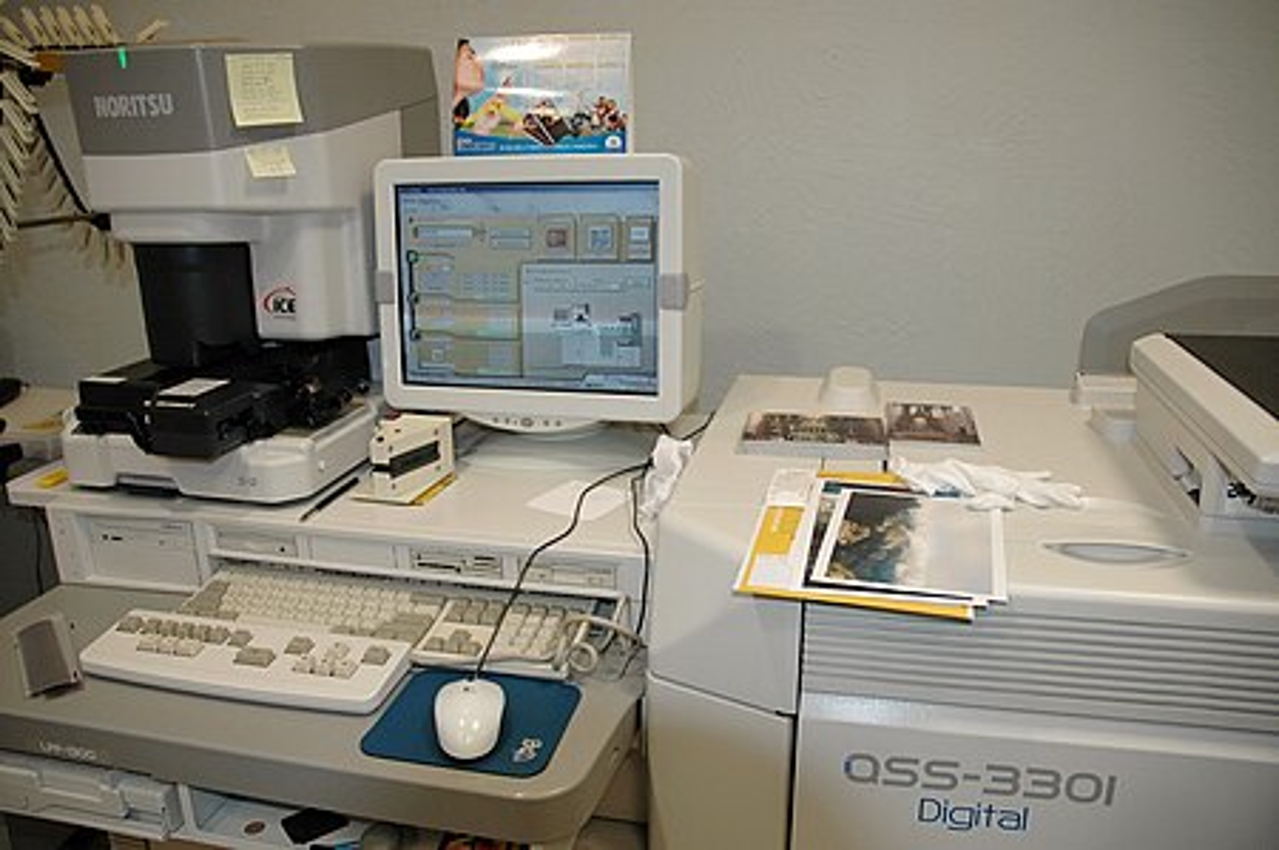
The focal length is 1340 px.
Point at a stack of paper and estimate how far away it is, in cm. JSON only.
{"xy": [873, 547], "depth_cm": 149.7}
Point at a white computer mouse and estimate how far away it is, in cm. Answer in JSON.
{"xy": [470, 717], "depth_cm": 152.3}
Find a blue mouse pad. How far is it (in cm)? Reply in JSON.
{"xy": [513, 743], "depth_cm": 154.5}
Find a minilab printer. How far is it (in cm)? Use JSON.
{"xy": [240, 260], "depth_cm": 200.3}
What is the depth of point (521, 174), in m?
1.873
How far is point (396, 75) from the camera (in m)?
2.069
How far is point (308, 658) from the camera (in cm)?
164.7
